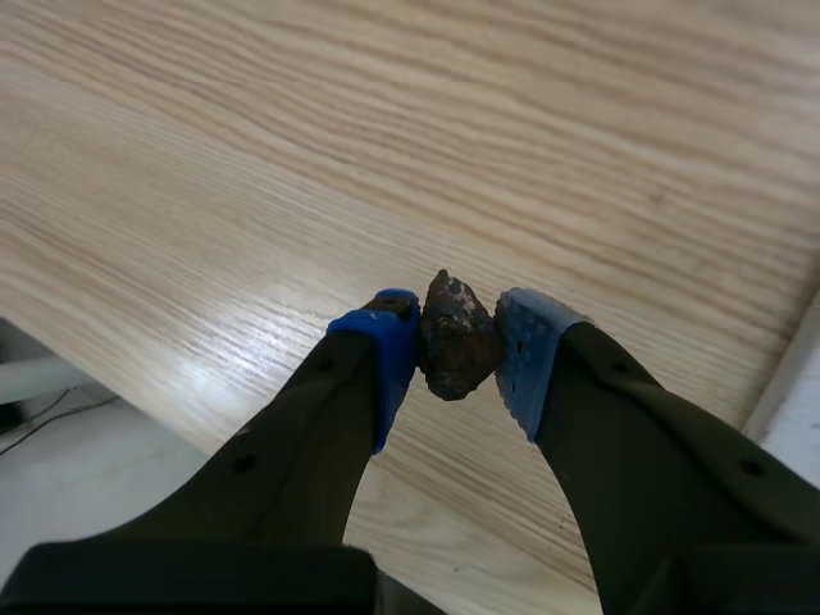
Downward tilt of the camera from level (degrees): 65
